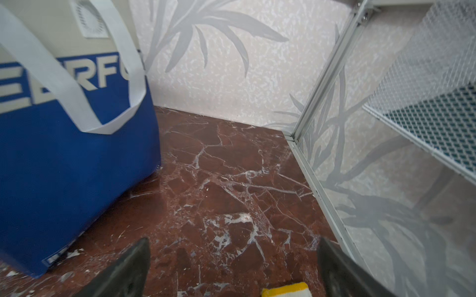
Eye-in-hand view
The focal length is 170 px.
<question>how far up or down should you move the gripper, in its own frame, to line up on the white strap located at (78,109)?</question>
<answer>Up by 4.9 cm</answer>
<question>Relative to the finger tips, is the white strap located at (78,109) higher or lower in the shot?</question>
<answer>Higher</answer>
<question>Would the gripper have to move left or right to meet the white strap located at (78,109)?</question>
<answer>Left</answer>
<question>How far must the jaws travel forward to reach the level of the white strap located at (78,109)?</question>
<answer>Approx. 9.5 cm</answer>
